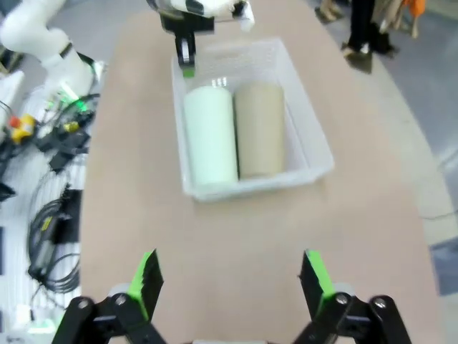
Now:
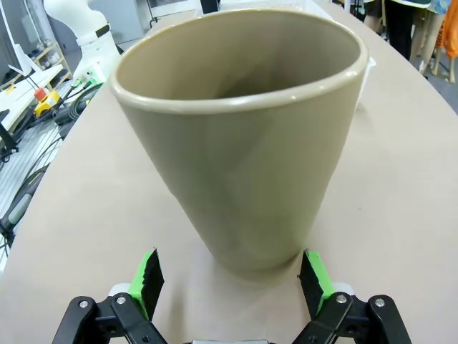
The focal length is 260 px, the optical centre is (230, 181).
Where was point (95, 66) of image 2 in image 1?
[64, 86]
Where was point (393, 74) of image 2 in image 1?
[352, 122]
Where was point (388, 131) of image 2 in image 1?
[338, 198]
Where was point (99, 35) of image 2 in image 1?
[63, 56]
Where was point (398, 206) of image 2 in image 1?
[336, 263]
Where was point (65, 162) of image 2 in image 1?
[95, 236]
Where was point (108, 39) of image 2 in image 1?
[73, 58]
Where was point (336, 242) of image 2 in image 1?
[297, 290]
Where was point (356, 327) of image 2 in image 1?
on the gripper
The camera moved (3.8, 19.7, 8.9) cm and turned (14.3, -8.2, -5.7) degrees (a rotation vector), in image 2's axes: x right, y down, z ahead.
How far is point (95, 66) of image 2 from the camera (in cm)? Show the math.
In image 1: (64, 86)
Lens distortion: too large to triangulate
Depth by eye: about 67.6 cm
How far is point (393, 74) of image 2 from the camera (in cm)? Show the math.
In image 1: (352, 122)
Lens distortion: too large to triangulate
Depth by eye: about 33.9 cm
